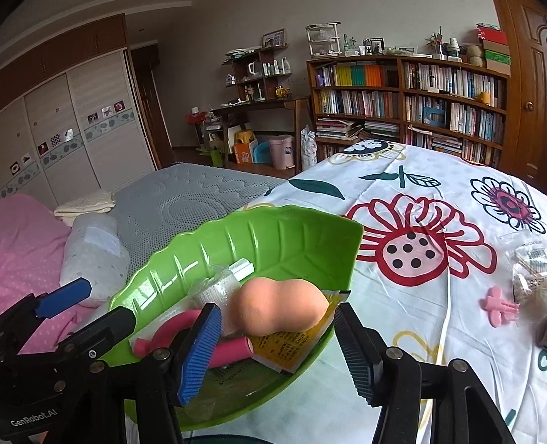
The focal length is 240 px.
Operator: distance between the spot at (x=129, y=182) and the spot at (x=305, y=234)? Measure in m. Answer in a sentence.
Robot: I get 3.264 meters.
Operator: How far away from the viewer does the spot at (x=301, y=275) sit? Measure in m. Tell me briefly.
Robot: Close to 0.209 meters.
Operator: Find the depth of the spot at (x=390, y=283). Measure in m. Tell me briefly.
Robot: Roughly 0.186 meters from the viewpoint.
Operator: What margin of depth does the spot at (x=129, y=182) have over the spot at (x=462, y=161)? Measure in m. Answer in a sentence.
Robot: The spot at (x=129, y=182) sits 2.411 meters further back.
Operator: How far is the spot at (x=301, y=275) to the spot at (x=390, y=283)? Measure in m. Tell me briefly.
Robot: About 0.081 meters, straight-line.
Operator: Report the depth value at the spot at (x=373, y=213). Measure in m. Tell me briefly.
Robot: Roughly 0.268 meters.
Operator: Is the spot at (x=305, y=234) nearer than 0.1 meters to the camera or not? (Y/N)
Robot: N
Operator: how far the spot at (x=462, y=161) from the spot at (x=173, y=240)
Measure in m. Tell me briefly.
Robot: Roughly 0.513 meters in a straight line.
